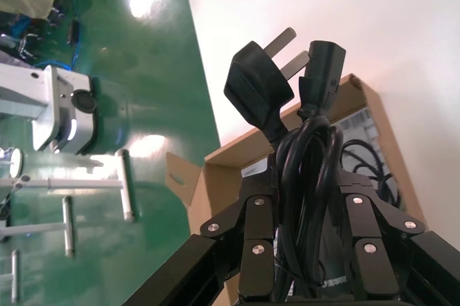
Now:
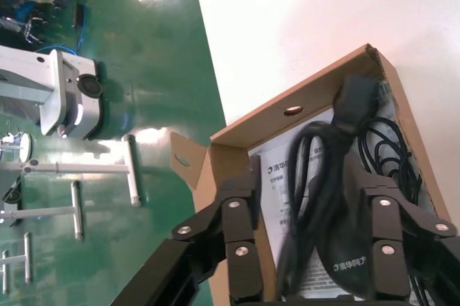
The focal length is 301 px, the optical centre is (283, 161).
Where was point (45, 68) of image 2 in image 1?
[39, 84]
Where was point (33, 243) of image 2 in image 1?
[21, 260]
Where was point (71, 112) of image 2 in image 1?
[65, 127]
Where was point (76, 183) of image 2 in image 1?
[67, 198]
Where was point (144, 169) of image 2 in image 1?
[138, 184]
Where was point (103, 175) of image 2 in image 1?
[96, 190]
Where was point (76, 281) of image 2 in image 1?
[66, 300]
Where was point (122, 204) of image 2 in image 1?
[115, 219]
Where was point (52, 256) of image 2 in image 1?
[41, 274]
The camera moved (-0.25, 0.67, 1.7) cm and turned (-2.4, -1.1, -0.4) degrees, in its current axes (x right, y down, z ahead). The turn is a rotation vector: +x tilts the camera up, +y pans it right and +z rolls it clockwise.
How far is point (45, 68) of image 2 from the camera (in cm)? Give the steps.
In image 1: (39, 84)
Lens distortion: small
With the camera's turn undone = (39, 84) rotated by (2.4, 1.1, 0.4) degrees = (46, 70)
Shift in y = 70 − 68 = 2 px, too small to triangulate
Depth by eye ≈ 210.7 cm
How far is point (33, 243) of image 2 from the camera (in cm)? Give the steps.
In image 1: (21, 260)
Lens distortion: small
With the camera's turn undone = (21, 260) rotated by (2.4, 1.1, 0.4) degrees = (34, 243)
Shift in x = 34 − 33 = 1 px, too small to triangulate
Depth by eye ≈ 302.0 cm
